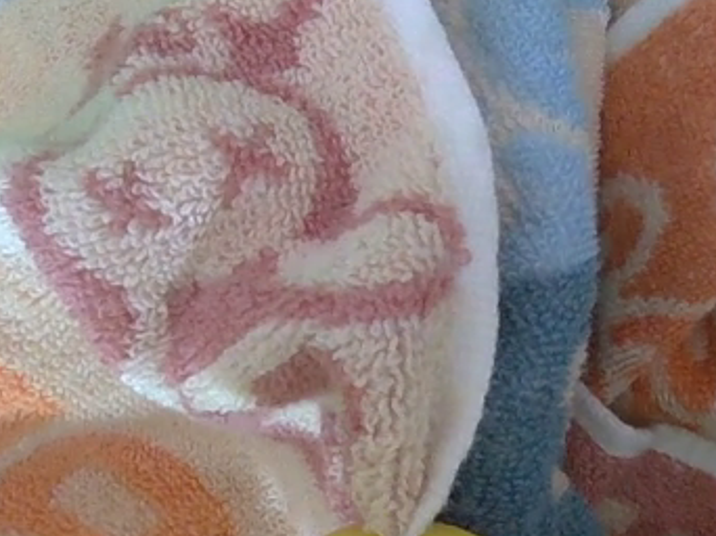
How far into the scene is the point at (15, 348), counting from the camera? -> 11.5 centimetres
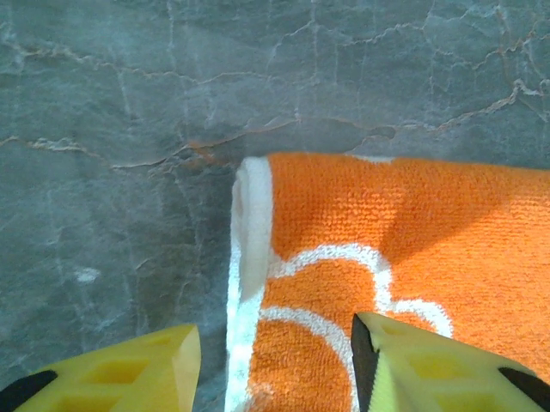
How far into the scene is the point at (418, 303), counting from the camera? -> 12.1 centimetres
